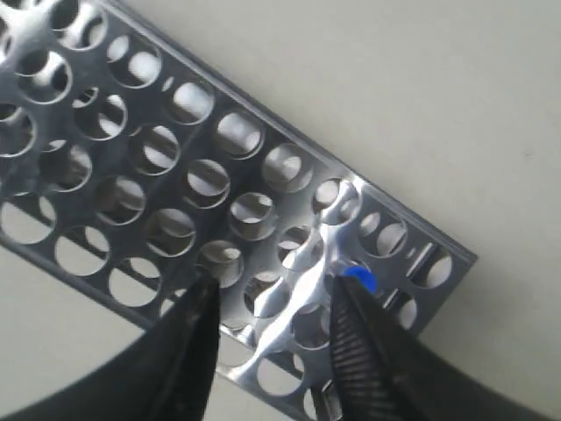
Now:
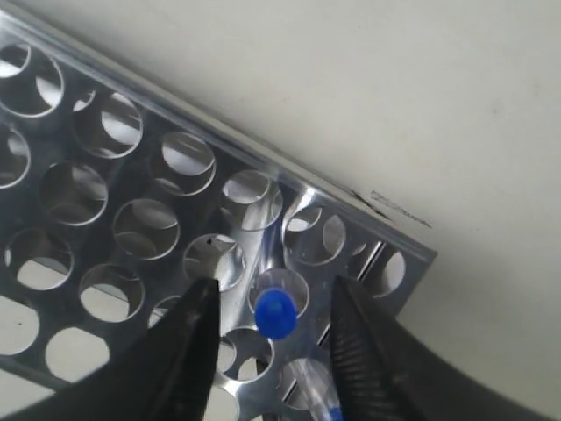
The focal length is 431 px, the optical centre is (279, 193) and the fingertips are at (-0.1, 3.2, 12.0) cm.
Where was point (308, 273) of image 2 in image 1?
[371, 262]
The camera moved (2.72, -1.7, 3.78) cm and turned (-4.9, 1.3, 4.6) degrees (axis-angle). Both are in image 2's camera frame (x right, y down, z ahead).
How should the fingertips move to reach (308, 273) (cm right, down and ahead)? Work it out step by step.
Same point in image 1: (371, 262)
Lens distortion: small
Corrected for the turn = (371, 262) rotated by (4.9, -1.3, -4.6) degrees = (364, 217)
Shift in x = 364 - 308 = 56 px
Pixels from centre = 364 - 279 = 85 px
Depth = (focal length * move right - pixels from centre * move ahead) / shift = (431 * 2.72 - 85 * 3.78) / 56 = (1172.32 - 321.3) / 56 = 851.02 / 56 = 15.2 cm
Right of the camera = (x - centre x) * depth / focal length = (308 - 279) * 15.2 / 431 = 1.0 cm
Down from the camera = (y - centre y) * depth / focal length = (273 - 193) * 15.2 / 431 = 2.8 cm
Offset = (right, down, depth) - fingertips = (1.0, 2.8, 15.2) - (-0.1, 3.2, 12.0) = (1.1, -0.4, 3.2) cm
If I closed now, would that point be between the fingertips? no
